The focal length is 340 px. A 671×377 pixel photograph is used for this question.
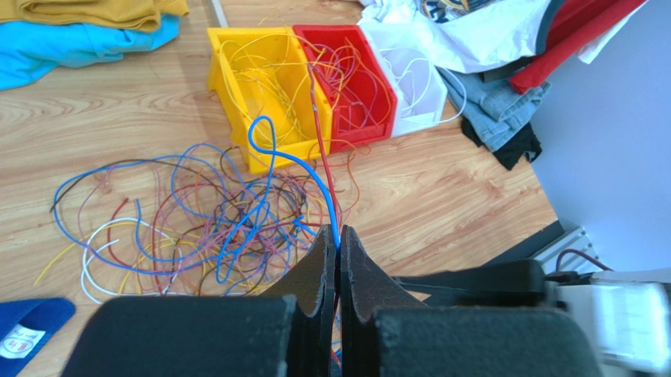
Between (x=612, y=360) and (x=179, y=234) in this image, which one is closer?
(x=612, y=360)

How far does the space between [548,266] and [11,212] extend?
0.82 m

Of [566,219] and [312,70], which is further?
[566,219]

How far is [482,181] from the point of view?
2.185 ft

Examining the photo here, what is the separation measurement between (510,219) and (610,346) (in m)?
0.54

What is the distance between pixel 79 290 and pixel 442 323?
16.40 inches

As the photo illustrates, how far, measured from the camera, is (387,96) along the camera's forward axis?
51.1 centimetres

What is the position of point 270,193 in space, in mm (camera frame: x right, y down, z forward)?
(-94, 2, 457)

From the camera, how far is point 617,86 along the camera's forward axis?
25.13 inches

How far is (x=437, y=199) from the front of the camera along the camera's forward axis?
23.45 inches

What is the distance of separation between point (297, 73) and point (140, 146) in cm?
22.3

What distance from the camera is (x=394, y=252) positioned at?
1.704ft

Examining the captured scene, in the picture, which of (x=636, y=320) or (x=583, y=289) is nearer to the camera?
(x=636, y=320)

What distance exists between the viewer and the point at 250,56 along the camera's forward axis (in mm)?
478

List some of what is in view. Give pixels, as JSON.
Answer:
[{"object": "red cable", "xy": [319, 135]}, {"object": "blue cable", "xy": [268, 149]}]

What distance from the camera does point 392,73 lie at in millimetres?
582

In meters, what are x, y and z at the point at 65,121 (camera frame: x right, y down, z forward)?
(-0.309, -0.079, 0.378)

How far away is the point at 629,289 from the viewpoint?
17.1 centimetres
